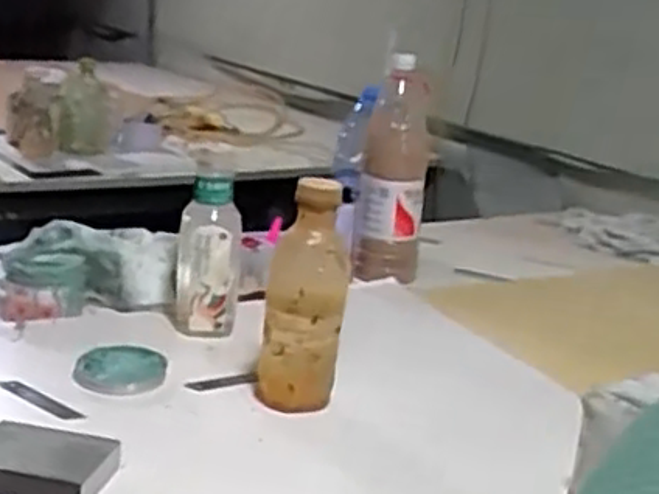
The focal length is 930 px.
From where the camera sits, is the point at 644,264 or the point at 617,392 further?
the point at 644,264

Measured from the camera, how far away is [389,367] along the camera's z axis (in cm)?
92.6

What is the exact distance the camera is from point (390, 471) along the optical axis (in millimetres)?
750

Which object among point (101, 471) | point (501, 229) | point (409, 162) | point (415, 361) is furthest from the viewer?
point (501, 229)

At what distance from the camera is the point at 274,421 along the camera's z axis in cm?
82.5

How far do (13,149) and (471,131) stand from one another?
0.937m

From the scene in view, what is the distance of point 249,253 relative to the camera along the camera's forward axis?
3.825 feet

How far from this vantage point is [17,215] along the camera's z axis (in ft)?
5.389

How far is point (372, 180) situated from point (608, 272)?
1.479 ft

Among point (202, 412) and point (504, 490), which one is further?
point (202, 412)

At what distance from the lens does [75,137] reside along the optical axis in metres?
1.797

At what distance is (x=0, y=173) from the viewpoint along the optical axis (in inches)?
64.89

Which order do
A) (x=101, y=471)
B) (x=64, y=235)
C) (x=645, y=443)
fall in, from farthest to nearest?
(x=64, y=235), (x=101, y=471), (x=645, y=443)

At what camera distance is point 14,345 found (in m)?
0.924

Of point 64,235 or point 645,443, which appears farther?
point 64,235

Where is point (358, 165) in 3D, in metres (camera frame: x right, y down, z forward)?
(0.042, -0.118, 1.352)

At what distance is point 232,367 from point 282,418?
0.088 m

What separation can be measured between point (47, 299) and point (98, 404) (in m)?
0.209

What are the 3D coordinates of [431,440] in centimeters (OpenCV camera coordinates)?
(8.7, 16.5, 79.2)

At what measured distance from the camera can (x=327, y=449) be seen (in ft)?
2.564

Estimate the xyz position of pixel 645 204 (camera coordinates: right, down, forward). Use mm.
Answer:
(568, -77, 1666)

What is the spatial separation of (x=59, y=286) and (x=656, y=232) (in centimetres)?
98.1

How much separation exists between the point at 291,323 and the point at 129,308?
28.9 cm
